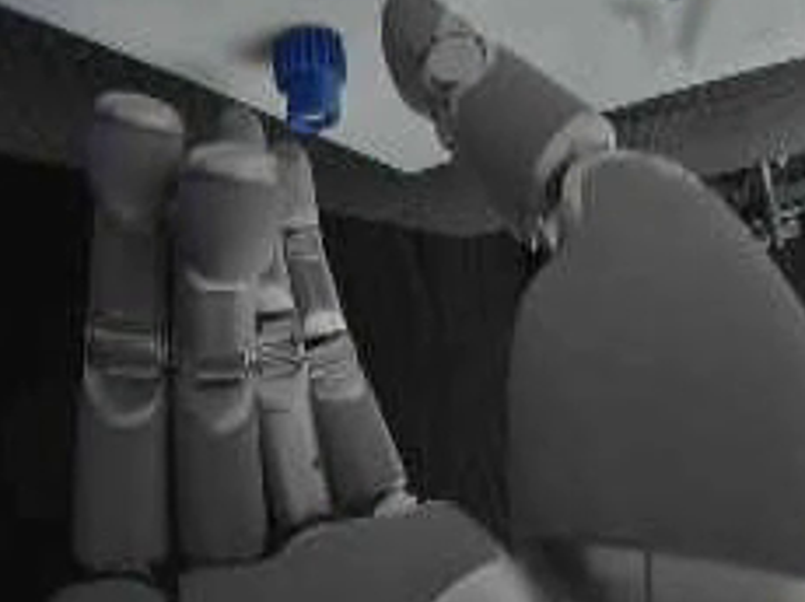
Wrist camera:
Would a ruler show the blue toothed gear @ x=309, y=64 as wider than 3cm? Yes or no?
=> No.
